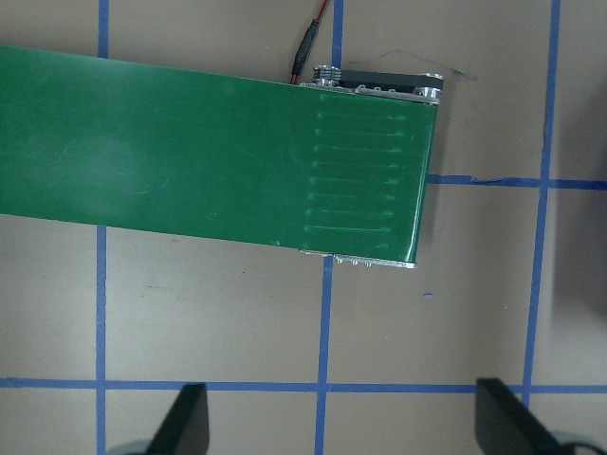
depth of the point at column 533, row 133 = 49 centimetres.
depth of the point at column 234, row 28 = 46 centimetres.
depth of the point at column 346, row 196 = 41 centimetres.
